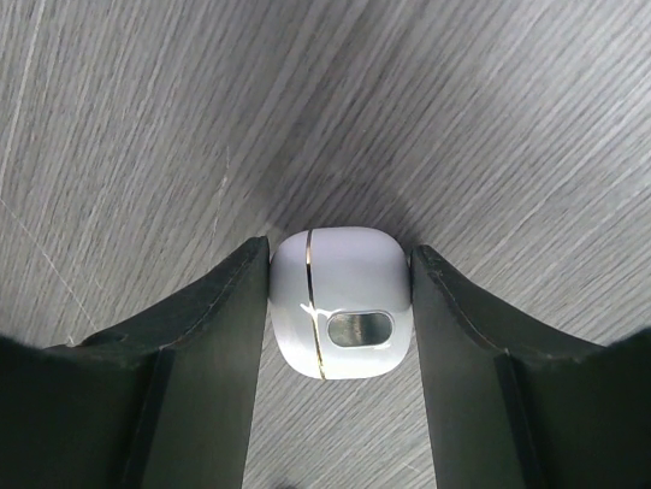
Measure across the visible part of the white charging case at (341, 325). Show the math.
True size: about 4.8 cm
Opposite edges: (341, 228), (341, 378)
Size in the image = 378 - 228 = 150 px
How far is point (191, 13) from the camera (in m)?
0.131
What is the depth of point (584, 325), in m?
0.155
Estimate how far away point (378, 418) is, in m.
0.191
